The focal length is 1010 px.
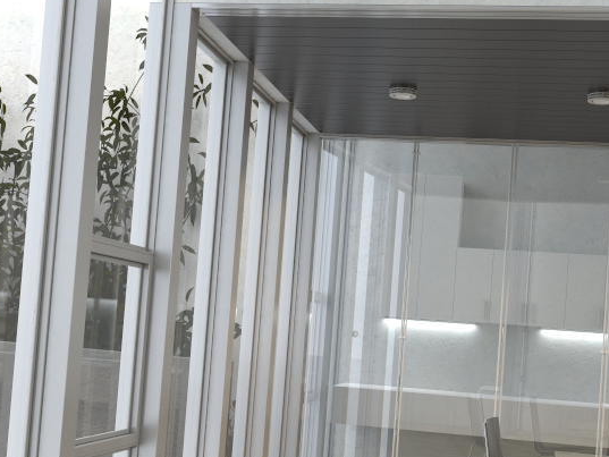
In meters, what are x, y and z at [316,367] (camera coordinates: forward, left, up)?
(6.94, -0.09, -0.97)

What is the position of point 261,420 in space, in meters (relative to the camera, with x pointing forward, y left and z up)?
(6.01, 0.26, -1.15)

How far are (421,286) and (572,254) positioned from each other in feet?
3.35

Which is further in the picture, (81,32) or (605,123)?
(605,123)

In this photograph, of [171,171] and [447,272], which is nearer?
[171,171]

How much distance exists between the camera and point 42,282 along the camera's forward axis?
343 cm

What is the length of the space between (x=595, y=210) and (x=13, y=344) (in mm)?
4440

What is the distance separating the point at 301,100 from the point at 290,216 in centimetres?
104

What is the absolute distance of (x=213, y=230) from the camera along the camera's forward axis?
5217 millimetres

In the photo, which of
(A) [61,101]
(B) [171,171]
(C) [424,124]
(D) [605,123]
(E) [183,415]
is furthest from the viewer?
(C) [424,124]

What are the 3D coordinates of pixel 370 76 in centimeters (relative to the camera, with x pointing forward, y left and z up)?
(539, -35, 80)

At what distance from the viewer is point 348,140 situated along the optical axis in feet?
23.2

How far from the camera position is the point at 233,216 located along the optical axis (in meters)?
5.23

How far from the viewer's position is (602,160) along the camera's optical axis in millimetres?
6637

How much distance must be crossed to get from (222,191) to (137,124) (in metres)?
1.11

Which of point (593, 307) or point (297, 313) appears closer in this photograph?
point (593, 307)

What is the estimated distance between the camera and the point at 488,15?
4205mm

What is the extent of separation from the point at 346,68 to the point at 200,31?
856mm

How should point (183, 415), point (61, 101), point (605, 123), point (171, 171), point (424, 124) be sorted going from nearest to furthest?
point (61, 101)
point (171, 171)
point (183, 415)
point (605, 123)
point (424, 124)

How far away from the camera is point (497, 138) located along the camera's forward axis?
6750mm

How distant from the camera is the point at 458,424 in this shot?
6667 mm

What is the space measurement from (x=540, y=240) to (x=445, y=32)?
8.38ft

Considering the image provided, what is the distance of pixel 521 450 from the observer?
6567 mm
